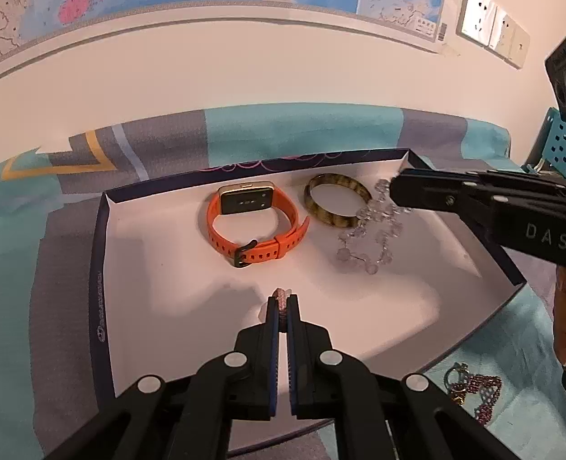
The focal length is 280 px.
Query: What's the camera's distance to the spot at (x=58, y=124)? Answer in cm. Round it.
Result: Looks like 20 cm.
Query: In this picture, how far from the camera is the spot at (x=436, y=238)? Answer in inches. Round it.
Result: Its depth is about 9 in.
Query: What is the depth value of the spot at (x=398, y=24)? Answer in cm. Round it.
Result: 24 cm, roughly.
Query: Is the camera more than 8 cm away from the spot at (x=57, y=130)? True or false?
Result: true
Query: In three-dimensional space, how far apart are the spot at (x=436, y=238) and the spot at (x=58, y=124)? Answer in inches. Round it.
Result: Estimated: 15 in.
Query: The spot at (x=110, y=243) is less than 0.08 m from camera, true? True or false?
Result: false
